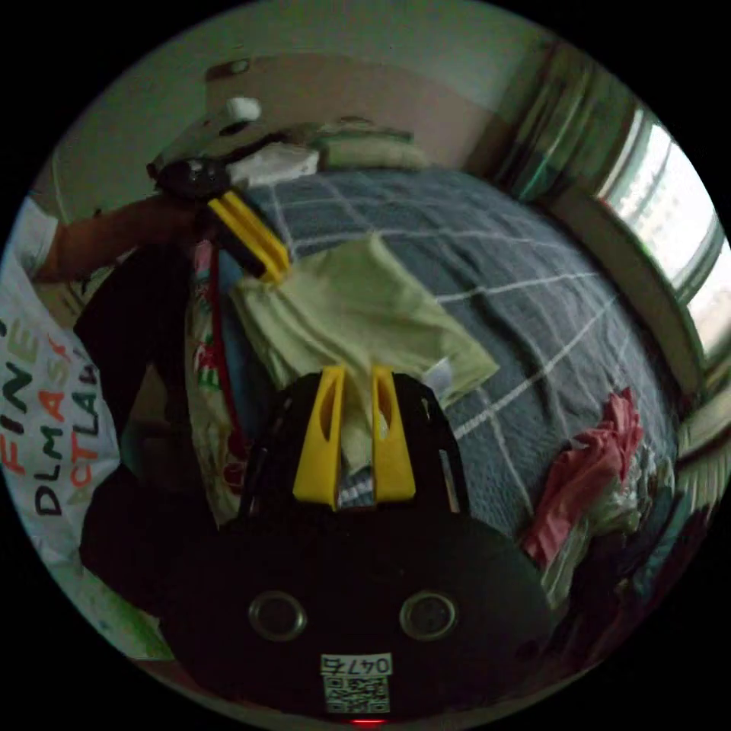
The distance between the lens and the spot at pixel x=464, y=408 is 12.5 inches.
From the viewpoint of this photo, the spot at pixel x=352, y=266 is 14.0 inches away.
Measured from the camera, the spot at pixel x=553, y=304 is 20.8 inches away.
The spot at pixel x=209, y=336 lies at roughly 11.6 inches from the camera.
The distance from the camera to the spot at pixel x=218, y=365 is 10.9 inches.
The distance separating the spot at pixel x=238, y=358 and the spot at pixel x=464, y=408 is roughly 13.9 inches.
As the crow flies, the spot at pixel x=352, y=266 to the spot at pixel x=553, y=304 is 26.1 inches.
